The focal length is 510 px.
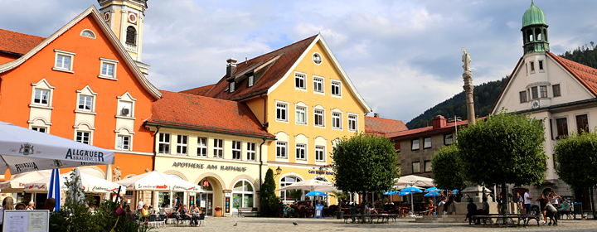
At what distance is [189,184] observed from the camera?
24078 millimetres

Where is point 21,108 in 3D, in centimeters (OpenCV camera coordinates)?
(-1514, -39, 2800)

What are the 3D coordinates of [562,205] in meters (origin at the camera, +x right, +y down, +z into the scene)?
(14.71, 4.97, 28.50)

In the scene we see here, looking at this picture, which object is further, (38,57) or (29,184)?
(38,57)

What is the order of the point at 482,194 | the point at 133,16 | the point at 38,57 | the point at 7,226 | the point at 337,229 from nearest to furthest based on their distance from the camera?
1. the point at 7,226
2. the point at 337,229
3. the point at 482,194
4. the point at 38,57
5. the point at 133,16

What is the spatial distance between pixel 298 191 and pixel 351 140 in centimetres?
1174

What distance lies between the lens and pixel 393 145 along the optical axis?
28.0 meters

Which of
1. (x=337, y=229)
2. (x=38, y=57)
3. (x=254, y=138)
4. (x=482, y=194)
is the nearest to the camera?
(x=337, y=229)

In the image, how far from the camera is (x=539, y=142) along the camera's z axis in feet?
71.1

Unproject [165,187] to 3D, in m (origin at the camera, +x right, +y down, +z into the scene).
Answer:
(-5.90, 3.18, 22.69)

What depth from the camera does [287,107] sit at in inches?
1558

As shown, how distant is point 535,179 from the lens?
2131cm

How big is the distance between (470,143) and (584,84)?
27.2 m

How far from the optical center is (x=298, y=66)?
40594 mm

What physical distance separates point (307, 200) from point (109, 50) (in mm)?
16806

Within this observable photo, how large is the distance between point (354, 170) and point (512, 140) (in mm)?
8541

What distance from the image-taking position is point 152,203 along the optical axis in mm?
31297

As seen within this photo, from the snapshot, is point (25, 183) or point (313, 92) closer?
point (25, 183)

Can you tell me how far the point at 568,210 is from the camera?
1089 inches

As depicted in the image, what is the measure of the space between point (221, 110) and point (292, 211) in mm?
9200

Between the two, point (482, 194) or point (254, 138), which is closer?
point (482, 194)

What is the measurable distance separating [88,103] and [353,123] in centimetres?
2210

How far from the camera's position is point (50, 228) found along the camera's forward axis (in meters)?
9.24
